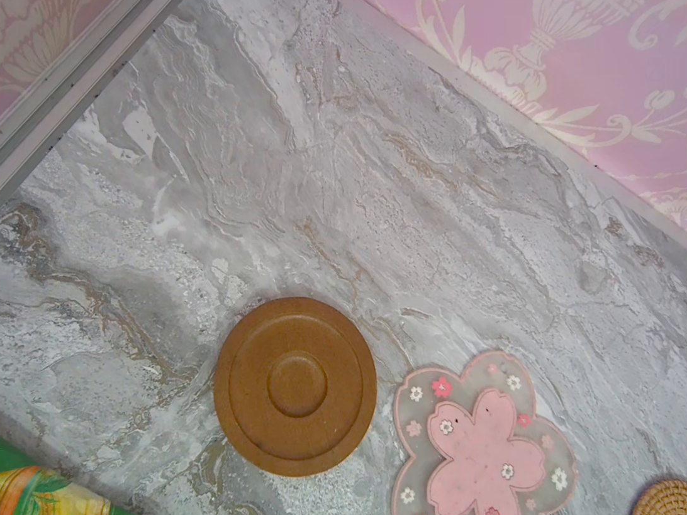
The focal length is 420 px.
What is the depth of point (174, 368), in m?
0.27
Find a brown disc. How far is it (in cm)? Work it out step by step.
Location: (294, 382)
Edge pixels: (214, 387), (375, 387)
Apparent size = 375 − 214 = 161 px
Physical size ≈ 10.6 cm
Depth = focal length × physical size / apparent size = 420 × 10.6 / 161 = 27.7 cm
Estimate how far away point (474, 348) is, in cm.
33.3
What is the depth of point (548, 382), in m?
0.34
